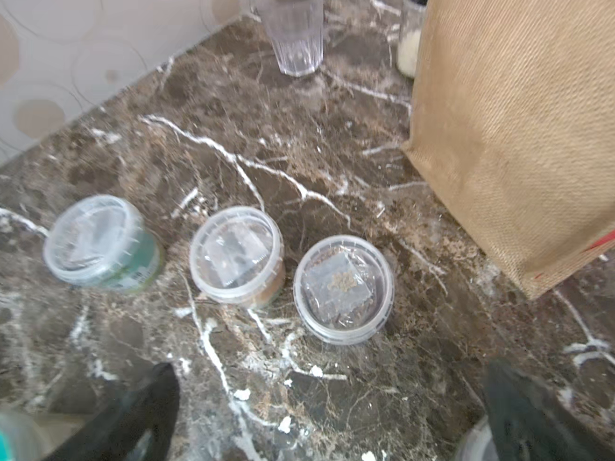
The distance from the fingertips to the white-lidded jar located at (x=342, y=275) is 13cm.
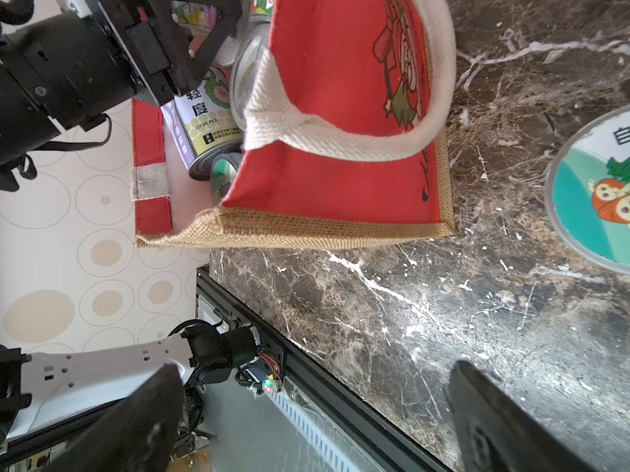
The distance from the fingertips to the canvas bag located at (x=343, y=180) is 11cm.
